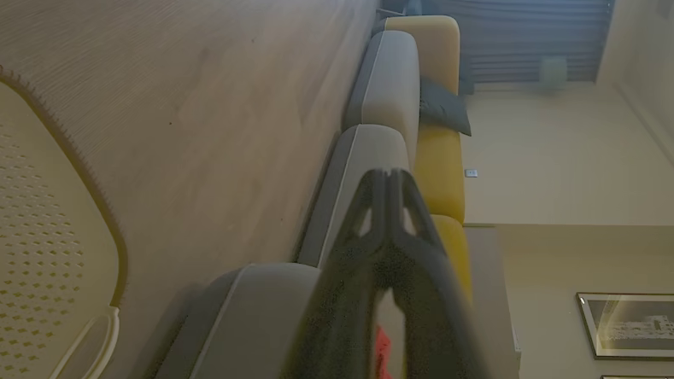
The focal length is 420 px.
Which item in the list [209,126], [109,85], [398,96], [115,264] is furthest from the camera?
[398,96]

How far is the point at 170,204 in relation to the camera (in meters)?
0.857

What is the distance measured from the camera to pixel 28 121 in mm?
409

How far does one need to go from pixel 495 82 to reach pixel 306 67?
3272 millimetres

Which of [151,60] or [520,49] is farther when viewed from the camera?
[520,49]

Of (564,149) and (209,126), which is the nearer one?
(209,126)

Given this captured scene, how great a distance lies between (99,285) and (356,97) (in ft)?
6.207

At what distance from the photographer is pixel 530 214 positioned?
286.3 cm

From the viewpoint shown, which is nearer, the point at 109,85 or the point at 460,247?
the point at 109,85

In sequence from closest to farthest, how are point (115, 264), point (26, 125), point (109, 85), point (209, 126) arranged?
point (26, 125) → point (115, 264) → point (109, 85) → point (209, 126)

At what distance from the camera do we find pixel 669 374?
2.199 meters

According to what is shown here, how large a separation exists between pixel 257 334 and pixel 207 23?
2.142 ft

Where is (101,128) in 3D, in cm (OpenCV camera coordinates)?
(-35.6, -9.6, 67.8)

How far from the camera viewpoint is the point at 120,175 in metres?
0.725

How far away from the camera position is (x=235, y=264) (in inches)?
44.47

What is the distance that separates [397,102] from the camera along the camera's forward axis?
2.181 m

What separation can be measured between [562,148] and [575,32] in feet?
4.578

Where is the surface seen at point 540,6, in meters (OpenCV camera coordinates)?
(1.989, -1.799, 3.692)

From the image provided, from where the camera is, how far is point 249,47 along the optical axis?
1139 mm

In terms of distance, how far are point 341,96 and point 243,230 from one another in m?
1.214

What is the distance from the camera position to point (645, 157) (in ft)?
10.463

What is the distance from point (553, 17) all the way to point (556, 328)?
2.954 metres

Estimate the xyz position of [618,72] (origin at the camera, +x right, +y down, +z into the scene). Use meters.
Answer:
(3.086, -1.267, 4.074)
